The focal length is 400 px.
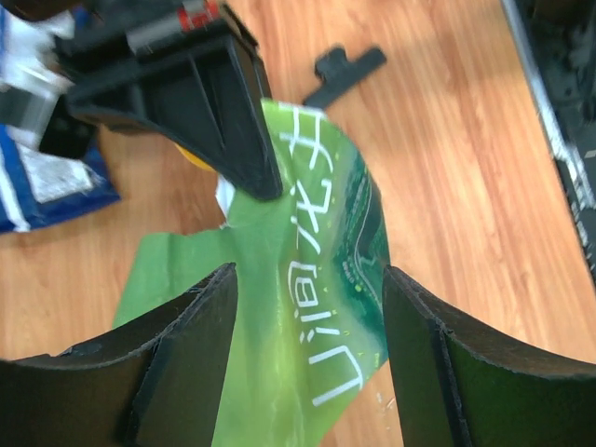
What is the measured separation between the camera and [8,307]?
0.434 m

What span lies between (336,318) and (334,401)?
4.8 centimetres

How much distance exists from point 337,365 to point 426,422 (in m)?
0.125

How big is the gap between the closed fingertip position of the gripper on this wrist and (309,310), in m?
0.079

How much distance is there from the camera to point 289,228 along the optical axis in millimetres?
213

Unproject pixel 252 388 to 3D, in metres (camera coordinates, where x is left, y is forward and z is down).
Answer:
(0.021, 0.187, 0.077)

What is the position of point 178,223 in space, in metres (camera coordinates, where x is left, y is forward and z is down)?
(0.125, 0.426, 0.000)

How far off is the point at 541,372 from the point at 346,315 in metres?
0.185

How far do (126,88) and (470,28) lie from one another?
37.1 centimetres

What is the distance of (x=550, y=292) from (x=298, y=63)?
1.127ft

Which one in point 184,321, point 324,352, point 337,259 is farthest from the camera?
point 337,259

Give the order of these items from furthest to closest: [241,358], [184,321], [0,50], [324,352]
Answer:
[0,50] > [324,352] > [241,358] > [184,321]

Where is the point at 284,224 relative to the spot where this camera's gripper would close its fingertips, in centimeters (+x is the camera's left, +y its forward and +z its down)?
(1.1, 6.2, -1.8)

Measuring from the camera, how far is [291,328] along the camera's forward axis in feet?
0.665

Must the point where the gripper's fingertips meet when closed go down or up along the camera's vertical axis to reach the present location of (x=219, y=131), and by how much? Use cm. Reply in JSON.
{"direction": "up", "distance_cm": 6.6}

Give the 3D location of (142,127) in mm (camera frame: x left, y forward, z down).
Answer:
(87, 230, -54)

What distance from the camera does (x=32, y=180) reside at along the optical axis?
15.64 inches

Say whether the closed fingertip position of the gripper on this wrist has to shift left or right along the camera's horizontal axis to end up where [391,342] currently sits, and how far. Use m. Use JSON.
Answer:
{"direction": "right", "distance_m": 0.026}

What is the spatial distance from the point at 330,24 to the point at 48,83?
30.8 centimetres

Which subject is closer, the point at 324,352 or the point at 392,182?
the point at 324,352

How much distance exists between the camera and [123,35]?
20.0 cm

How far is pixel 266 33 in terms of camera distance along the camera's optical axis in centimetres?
45.5

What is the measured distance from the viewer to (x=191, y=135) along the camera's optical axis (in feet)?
0.705

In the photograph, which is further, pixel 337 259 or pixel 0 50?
pixel 0 50

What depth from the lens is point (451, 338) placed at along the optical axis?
8.2 cm

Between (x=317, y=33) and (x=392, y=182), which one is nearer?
(x=392, y=182)

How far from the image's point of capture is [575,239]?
366mm
